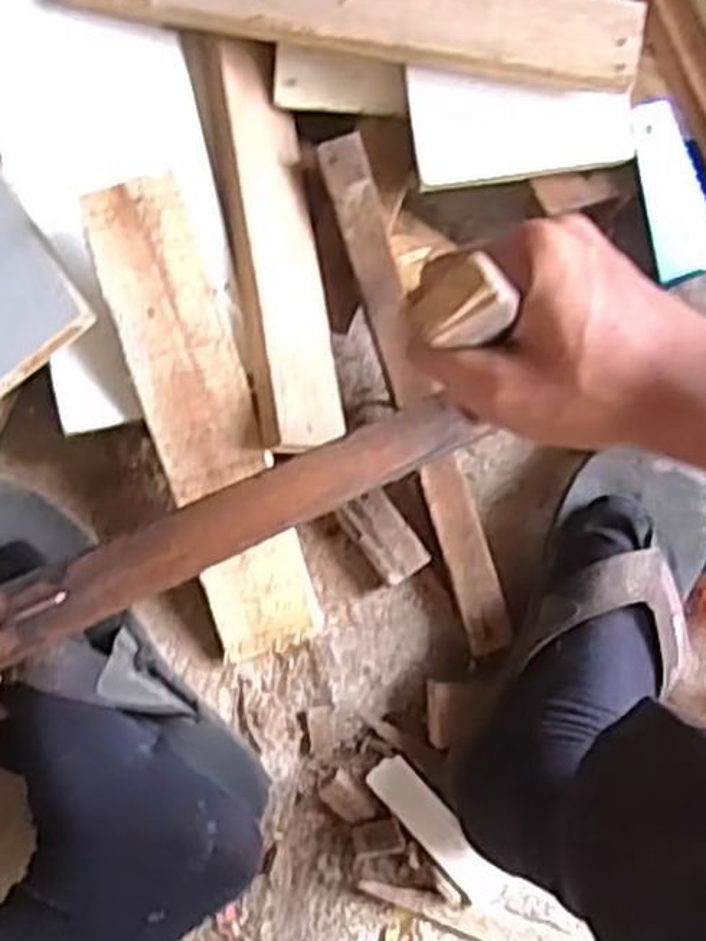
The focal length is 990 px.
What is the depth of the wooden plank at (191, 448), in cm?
59.9
